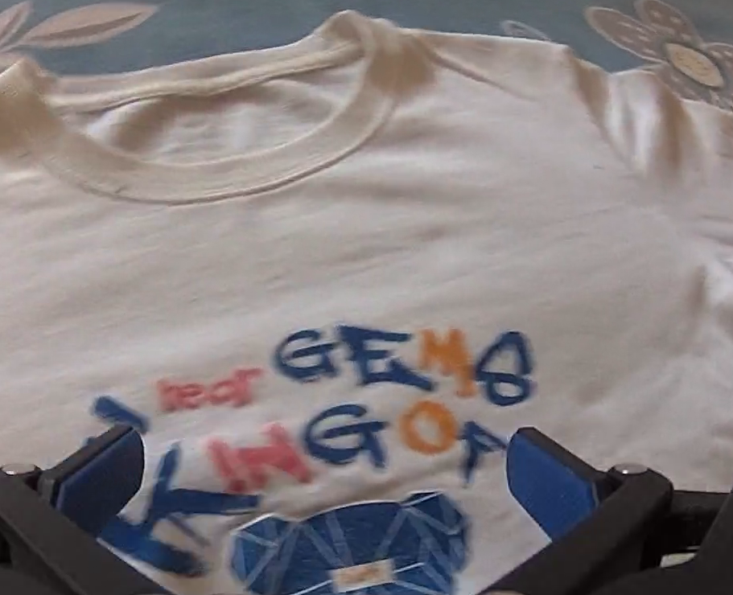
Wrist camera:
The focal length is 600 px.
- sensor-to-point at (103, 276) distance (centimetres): 19
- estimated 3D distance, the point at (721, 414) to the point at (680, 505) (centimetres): 14
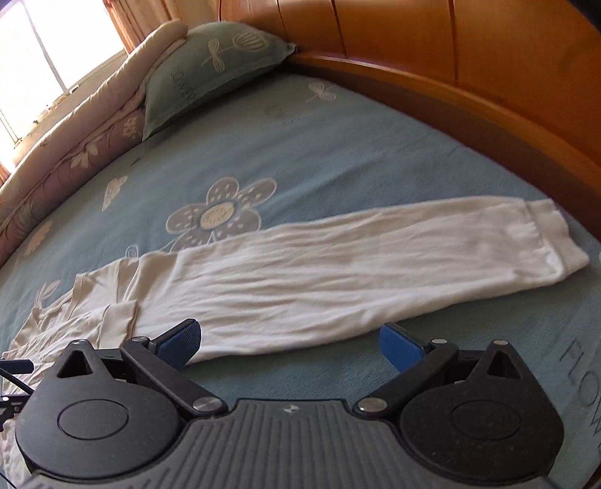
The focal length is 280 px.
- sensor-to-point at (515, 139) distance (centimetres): 20
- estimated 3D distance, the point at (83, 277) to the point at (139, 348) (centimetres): 37
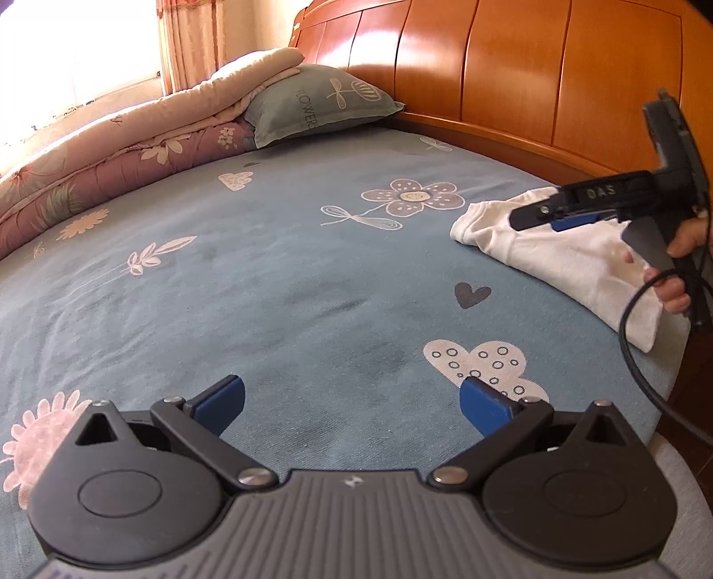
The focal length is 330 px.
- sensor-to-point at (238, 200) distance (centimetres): 53
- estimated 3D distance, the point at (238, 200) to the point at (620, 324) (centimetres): 57
